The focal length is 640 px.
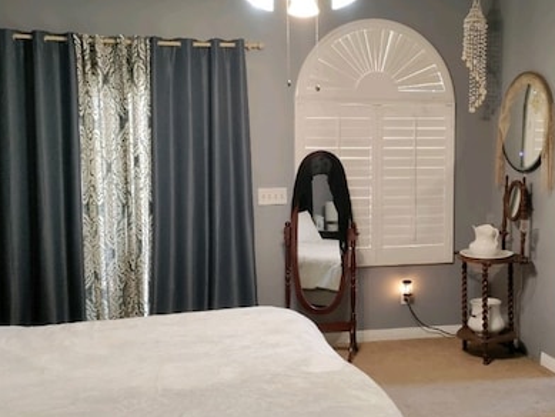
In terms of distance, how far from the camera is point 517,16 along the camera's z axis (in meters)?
4.27

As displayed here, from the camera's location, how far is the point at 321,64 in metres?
4.46

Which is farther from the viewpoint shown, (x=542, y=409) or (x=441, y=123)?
(x=441, y=123)

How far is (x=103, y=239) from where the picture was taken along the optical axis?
420 cm

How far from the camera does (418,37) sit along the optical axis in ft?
14.8

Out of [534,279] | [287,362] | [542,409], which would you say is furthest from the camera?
[534,279]

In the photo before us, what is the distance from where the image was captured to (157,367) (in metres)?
2.44

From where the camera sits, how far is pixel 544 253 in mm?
4011

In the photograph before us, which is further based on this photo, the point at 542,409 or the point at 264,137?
the point at 264,137

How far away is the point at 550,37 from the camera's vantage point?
387cm

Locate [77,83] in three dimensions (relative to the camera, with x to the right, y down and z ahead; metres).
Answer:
(-1.24, -0.78, 4.11)

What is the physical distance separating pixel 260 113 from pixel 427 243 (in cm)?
156

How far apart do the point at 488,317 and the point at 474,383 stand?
1.97ft

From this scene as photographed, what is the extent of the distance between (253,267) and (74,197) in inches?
47.8

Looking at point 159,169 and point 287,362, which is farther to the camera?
point 159,169

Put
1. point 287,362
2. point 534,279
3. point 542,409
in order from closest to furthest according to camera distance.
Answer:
point 287,362 → point 542,409 → point 534,279

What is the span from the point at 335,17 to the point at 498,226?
1909mm

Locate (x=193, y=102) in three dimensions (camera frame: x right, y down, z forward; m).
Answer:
(-0.54, -0.69, 4.21)

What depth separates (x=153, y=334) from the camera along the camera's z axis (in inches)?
113

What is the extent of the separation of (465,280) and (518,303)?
40cm

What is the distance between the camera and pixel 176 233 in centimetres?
422

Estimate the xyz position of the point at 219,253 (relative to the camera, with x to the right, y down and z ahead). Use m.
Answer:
(-0.38, 0.30, 4.27)

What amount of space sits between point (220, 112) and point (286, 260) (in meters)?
1.12
